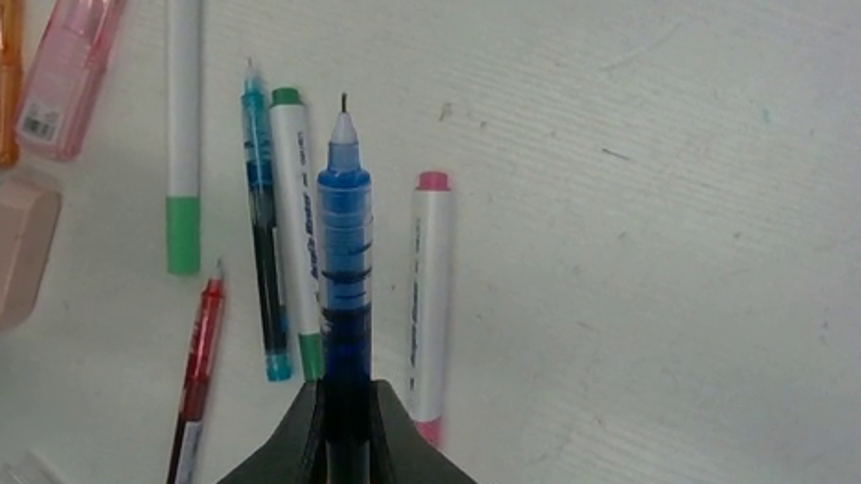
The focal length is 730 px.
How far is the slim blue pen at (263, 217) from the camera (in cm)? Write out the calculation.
Actual size ≈ 12.2 cm
Endpoints: (249, 63), (278, 380)
Size in the image = √((278 - 249)² + (380 - 63)²) = 318 px
Distance from the camera = focal length × actual size / size in the image = 730 × 12.2 / 318 = 28.0 cm
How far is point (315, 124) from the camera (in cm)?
27.6
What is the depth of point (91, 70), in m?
0.277
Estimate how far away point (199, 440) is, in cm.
29.8
